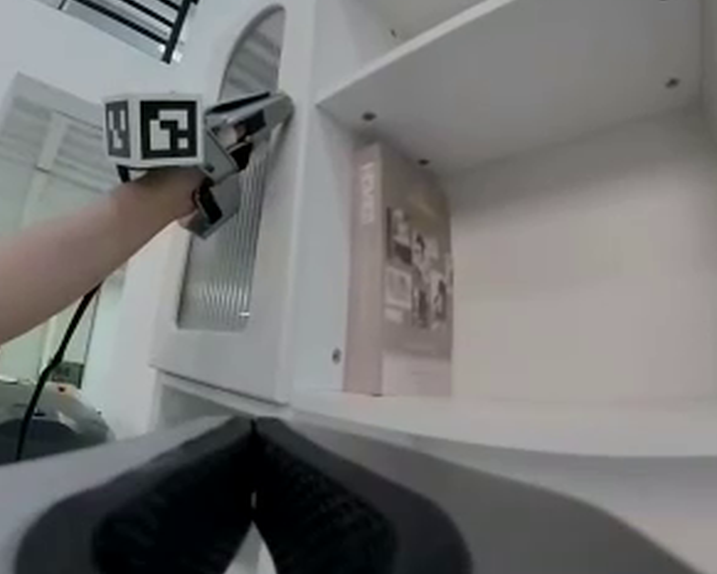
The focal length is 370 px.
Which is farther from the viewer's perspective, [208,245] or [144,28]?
[144,28]

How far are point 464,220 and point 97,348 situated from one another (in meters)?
6.57

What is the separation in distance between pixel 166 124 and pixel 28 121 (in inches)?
93.88

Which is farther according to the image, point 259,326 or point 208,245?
point 208,245

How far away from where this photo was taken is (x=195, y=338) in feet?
1.38

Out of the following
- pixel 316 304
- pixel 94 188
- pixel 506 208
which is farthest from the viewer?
pixel 94 188

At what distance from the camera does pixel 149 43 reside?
1789 mm

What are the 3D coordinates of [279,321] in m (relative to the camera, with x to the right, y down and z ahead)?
(-0.070, 0.032, 0.333)

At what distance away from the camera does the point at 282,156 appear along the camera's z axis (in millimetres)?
381

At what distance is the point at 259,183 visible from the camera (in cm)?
40.4

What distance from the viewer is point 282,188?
0.37 m

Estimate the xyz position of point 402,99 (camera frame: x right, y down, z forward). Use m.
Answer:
(0.055, -0.199, 0.379)

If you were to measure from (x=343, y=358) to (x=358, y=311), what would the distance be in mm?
49

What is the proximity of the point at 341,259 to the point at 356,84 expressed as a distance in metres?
0.18

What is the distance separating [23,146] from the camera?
68.59 inches

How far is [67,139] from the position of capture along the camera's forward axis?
175.5 centimetres

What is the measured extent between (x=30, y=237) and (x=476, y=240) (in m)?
0.51

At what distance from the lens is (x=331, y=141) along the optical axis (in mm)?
399

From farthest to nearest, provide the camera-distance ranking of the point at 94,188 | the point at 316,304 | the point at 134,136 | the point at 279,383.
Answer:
the point at 94,188
the point at 316,304
the point at 279,383
the point at 134,136

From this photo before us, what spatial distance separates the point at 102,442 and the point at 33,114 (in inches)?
79.99

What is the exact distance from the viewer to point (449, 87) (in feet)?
1.18

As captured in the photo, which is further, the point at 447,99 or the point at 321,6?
the point at 321,6

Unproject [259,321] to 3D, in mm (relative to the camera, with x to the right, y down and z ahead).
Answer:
(-93, 35, 351)
